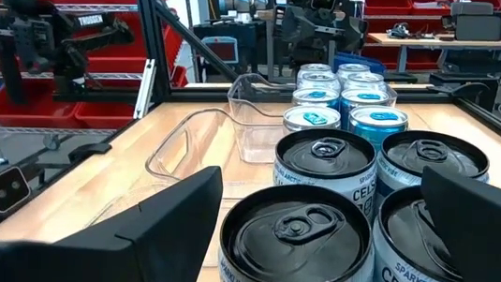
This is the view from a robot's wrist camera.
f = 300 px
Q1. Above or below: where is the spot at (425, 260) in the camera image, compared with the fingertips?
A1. Below.

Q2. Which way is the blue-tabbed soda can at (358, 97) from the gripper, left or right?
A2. Right.

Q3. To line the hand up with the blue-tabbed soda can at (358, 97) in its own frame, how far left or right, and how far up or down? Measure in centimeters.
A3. 5.9 cm to the right and 3.5 cm down.

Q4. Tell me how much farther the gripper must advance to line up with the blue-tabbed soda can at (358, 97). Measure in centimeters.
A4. 22.7 cm.

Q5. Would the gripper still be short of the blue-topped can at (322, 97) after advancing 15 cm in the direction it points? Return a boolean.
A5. True

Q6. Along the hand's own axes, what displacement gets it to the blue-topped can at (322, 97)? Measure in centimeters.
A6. 2.0 cm to the right, 3.6 cm down and 22.9 cm forward.

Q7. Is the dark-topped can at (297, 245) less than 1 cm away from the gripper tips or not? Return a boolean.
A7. False

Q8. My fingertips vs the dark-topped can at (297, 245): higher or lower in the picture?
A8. Higher.

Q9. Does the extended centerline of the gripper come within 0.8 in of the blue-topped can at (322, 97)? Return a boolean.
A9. False

